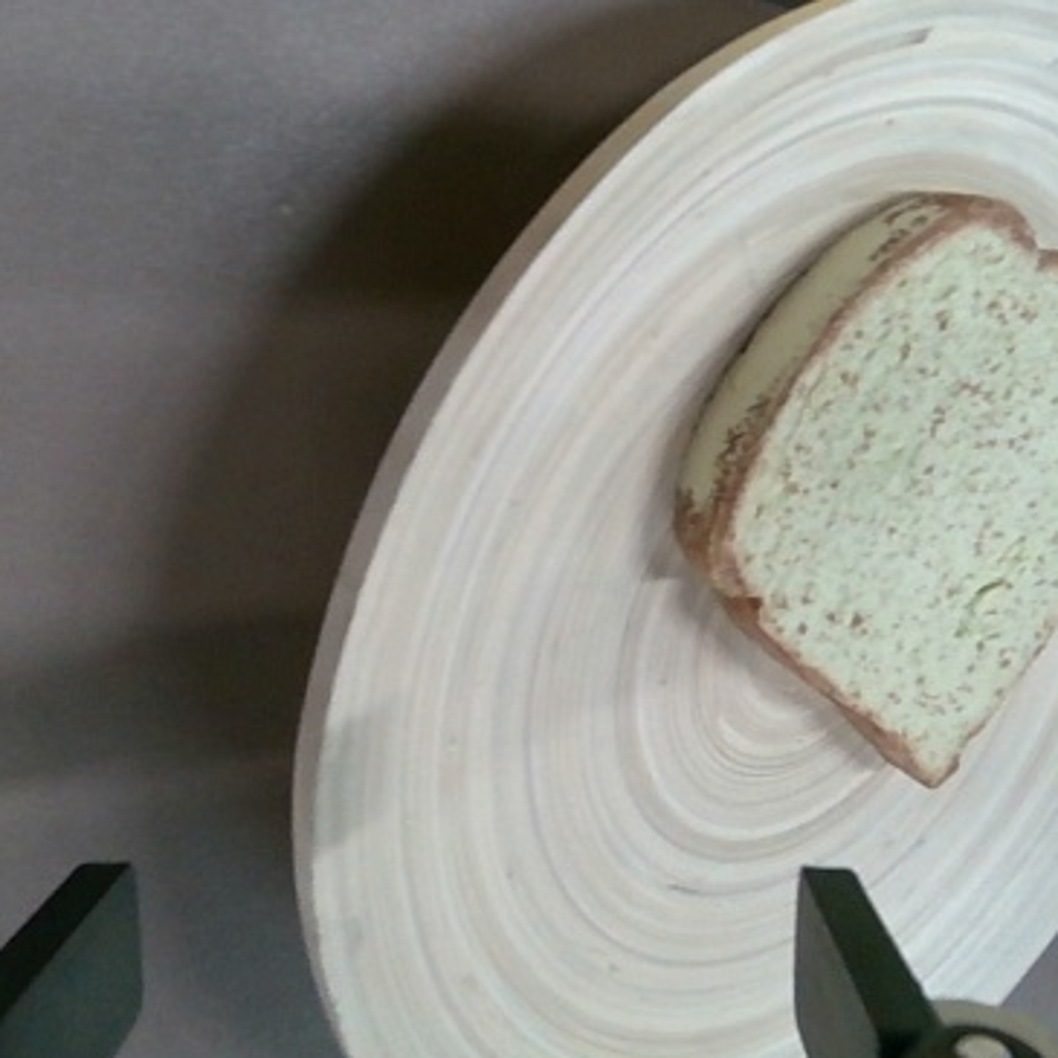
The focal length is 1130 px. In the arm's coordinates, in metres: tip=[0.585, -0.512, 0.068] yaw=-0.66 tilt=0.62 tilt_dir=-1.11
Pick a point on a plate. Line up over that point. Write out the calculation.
Plate: at (569, 792)
Spot straight below the gripper: (364, 816)
Offset right in the picture ≈ 0.058 m
Offset up in the picture ≈ -0.029 m (measured parallel to the ground, though from here the point appears above the landing spot)
Picture right, in the arm's axes = (cos(yaw), sin(yaw)) = (cos(-0.66), sin(-0.66)) = (0.790, -0.613)
Picture up, in the arm's axes = (-sin(yaw), cos(yaw)) = (0.613, 0.790)
Move = offset right * picture right + offset up * picture up = 0.058 * (0.790, -0.613) + (-0.029) * (0.613, 0.790) = (0.028, -0.058) m
New position = tip + move = (0.585, -0.512) + (0.028, -0.058) = (0.613, -0.570) m
Length of the move = sqrt(0.028^2 + (-0.058)^2) = 0.064 m
Lined up to begin with (within 0.02 m)? 0.064 >= 0.02, so no
